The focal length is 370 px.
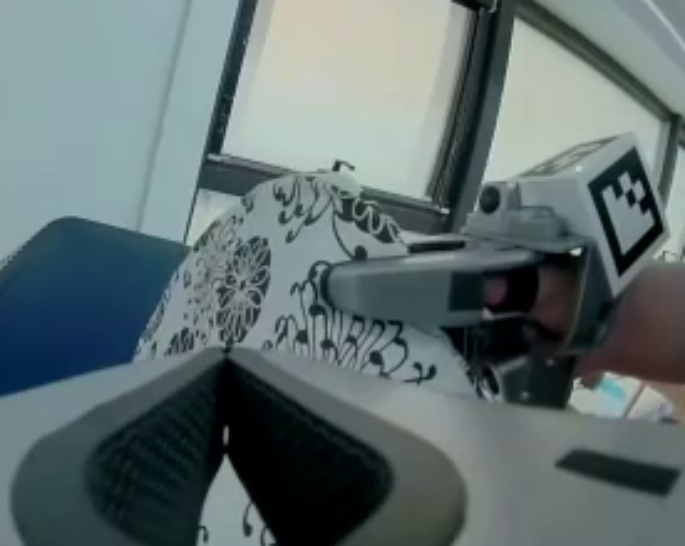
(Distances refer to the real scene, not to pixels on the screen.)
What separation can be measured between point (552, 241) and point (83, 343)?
2.018ft

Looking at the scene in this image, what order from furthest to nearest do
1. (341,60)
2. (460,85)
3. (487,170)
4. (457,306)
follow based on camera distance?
(487,170), (460,85), (341,60), (457,306)

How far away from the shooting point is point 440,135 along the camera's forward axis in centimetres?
130.5

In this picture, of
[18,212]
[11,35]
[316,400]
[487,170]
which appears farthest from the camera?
[487,170]

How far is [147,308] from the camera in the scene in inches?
21.84

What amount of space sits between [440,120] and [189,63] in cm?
95.3

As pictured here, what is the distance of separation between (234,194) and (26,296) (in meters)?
0.650

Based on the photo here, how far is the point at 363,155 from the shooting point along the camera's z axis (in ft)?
3.975

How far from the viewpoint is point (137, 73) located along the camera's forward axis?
56.8 centimetres

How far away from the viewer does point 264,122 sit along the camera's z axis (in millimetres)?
1033

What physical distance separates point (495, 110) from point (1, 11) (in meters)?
1.456

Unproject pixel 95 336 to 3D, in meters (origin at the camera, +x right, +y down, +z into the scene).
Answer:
(-0.377, 0.123, 0.523)

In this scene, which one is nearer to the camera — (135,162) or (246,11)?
(135,162)

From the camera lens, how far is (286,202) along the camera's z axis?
0.236 meters

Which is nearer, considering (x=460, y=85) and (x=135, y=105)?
(x=135, y=105)

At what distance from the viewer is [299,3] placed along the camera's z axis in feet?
3.028

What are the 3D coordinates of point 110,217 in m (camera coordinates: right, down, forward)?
(-0.465, -0.095, 0.659)

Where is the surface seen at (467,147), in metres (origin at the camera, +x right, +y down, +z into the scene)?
(0.444, -0.404, 1.274)

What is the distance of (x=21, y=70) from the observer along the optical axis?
463mm

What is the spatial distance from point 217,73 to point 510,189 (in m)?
0.608

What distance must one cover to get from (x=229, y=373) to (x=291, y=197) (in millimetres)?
148

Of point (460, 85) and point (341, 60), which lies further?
point (460, 85)

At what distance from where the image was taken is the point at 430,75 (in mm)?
1201
